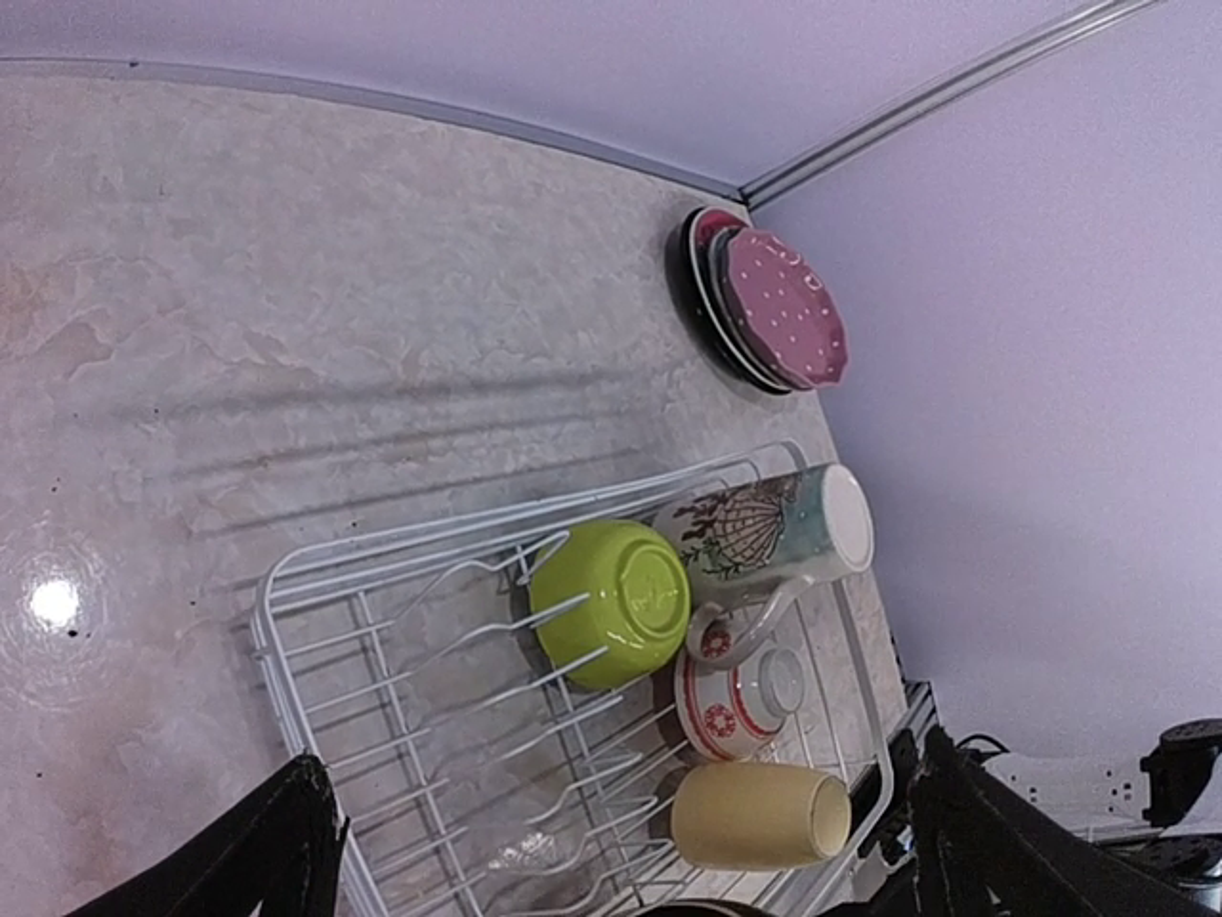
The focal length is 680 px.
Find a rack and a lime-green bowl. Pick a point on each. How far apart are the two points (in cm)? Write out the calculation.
Rack: at (503, 791), depth ≈ 36.7 cm
Lime-green bowl: at (634, 612), depth ≈ 38.6 cm
Difference in the image plane ≈ 13.5 cm
Depth difference = 38.6 - 36.7 = 1.9 cm
Straight-line distance = √(difference in the image plane² + depth difference²) = √(13.5² + 1.9²) = 13.6 cm
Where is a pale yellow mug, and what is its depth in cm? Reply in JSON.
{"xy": [745, 812], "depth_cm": 38.3}
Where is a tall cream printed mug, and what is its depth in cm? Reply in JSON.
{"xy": [757, 543], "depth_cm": 42.7}
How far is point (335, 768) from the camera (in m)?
0.304
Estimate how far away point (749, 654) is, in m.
0.440
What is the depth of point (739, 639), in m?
0.440
